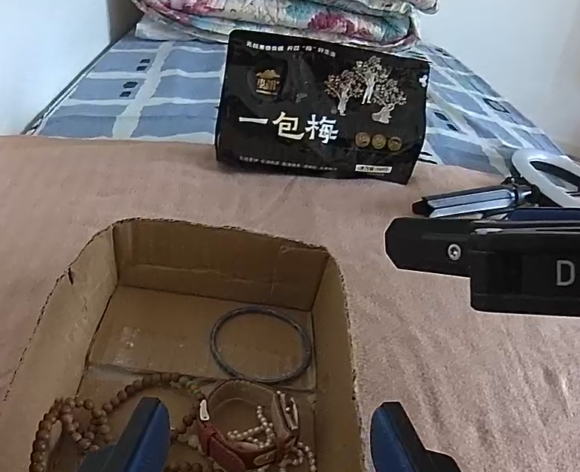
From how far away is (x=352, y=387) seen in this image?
9.23 inches

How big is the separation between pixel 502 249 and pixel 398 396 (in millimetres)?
232

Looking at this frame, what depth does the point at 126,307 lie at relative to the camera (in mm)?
321

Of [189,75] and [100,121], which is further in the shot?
[189,75]

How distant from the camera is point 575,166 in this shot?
73.2cm

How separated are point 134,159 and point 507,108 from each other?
937mm

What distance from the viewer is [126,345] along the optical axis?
0.294 m

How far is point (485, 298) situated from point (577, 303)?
23mm

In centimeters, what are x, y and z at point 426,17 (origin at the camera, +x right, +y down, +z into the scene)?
(49.5, -79.8, 149.9)

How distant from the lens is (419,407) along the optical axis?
0.298m

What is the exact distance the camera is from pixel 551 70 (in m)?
1.618

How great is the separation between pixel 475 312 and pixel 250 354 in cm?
21.0

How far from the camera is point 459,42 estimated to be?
1.556 m

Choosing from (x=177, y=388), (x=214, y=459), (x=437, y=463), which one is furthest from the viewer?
(x=177, y=388)

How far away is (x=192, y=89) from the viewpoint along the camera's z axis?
0.753m

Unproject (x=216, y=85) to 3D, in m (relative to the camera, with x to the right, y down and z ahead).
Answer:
(-0.126, -0.266, 0.780)

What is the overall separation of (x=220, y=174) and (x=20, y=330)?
0.275m

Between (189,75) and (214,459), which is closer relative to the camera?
(214,459)

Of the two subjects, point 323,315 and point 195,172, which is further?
point 195,172

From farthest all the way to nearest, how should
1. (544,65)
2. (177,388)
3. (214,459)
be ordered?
(544,65) > (177,388) > (214,459)

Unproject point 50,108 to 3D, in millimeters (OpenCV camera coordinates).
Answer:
(-375, -213, 651)

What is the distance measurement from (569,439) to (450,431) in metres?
0.110

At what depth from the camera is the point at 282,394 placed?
0.863 ft
